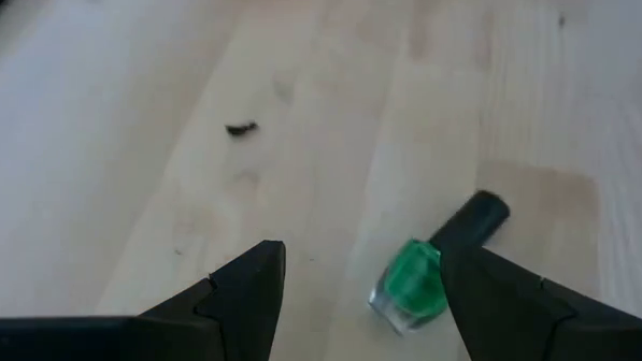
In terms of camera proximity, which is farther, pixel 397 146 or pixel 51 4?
pixel 51 4

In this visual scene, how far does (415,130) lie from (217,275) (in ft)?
0.383

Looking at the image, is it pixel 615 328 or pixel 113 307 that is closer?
pixel 615 328

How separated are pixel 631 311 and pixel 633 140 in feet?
0.247

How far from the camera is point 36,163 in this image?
0.569 feet

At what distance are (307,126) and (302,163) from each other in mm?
20

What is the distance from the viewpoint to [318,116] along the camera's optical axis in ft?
0.556

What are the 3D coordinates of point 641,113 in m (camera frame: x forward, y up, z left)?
(0.154, 0.031, -0.146)

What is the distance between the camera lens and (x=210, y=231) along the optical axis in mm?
150

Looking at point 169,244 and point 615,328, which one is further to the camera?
point 169,244

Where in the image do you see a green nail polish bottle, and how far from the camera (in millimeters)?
(415, 286), 123 millimeters

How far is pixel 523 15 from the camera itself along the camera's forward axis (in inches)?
7.30

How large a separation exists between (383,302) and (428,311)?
0.016 metres

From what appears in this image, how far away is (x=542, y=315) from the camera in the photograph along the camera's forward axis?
0.060 metres

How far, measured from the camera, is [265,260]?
0.084 meters

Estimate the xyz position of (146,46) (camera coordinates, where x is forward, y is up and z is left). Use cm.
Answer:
(20.1, 7.7, 10.0)

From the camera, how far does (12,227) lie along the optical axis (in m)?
0.159

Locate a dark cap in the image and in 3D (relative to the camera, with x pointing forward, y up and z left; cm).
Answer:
(474,218), at (13.4, -1.5, -6.0)

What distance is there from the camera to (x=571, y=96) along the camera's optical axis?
0.161 m
